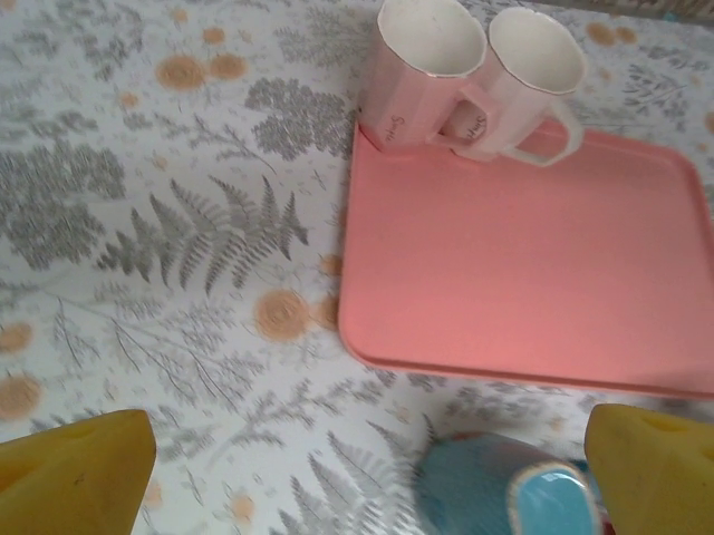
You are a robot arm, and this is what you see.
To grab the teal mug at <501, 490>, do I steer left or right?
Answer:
right
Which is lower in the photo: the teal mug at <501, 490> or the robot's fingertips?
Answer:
the teal mug at <501, 490>
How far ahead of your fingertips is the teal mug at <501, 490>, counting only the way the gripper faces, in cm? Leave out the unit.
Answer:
8.1
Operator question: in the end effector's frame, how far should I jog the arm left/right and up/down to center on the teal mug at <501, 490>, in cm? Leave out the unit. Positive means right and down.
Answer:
(7.1, 12.9)
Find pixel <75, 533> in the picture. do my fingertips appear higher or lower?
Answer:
higher
